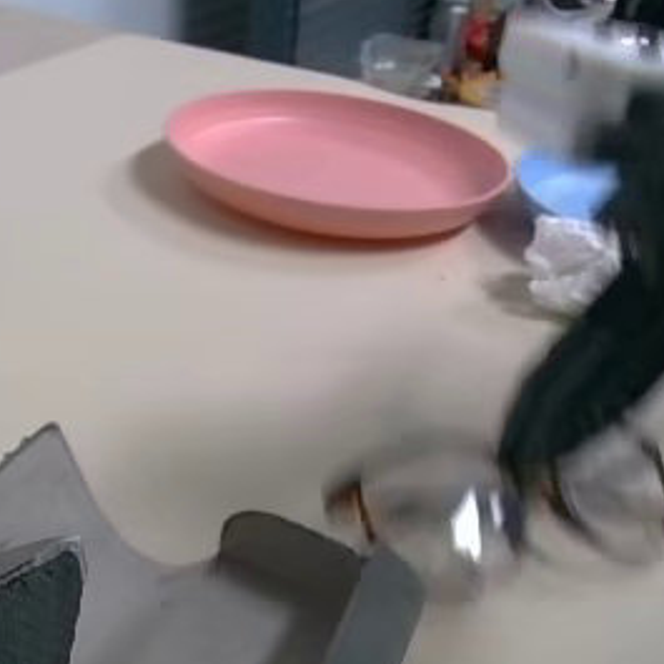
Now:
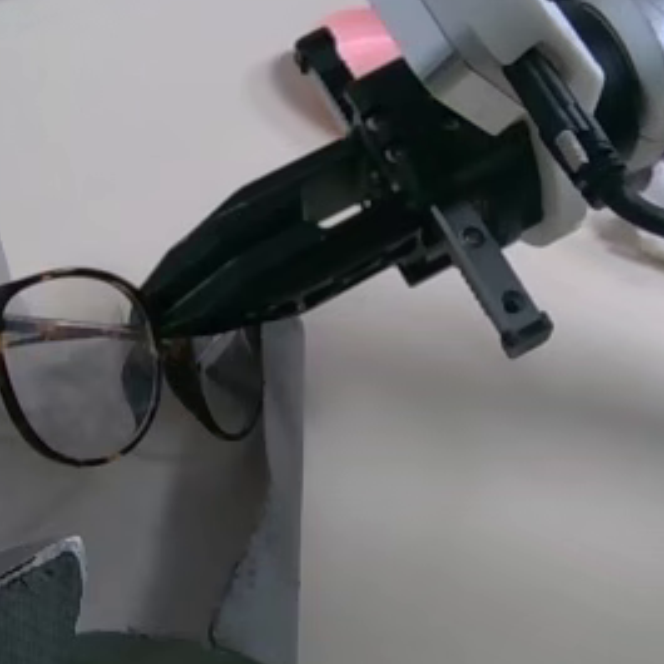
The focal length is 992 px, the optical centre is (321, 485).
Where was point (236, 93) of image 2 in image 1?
[96, 193]
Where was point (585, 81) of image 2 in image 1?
moved
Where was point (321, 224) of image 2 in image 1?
moved
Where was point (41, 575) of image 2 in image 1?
on the gripper
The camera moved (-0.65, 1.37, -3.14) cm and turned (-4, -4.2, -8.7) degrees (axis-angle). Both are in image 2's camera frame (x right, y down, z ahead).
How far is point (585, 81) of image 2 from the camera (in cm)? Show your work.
In image 1: it moved, so can't triangulate
Estimated depth: about 22.8 cm
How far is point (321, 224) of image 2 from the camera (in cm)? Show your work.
In image 1: it moved, so can't triangulate
Estimated depth: about 28.9 cm
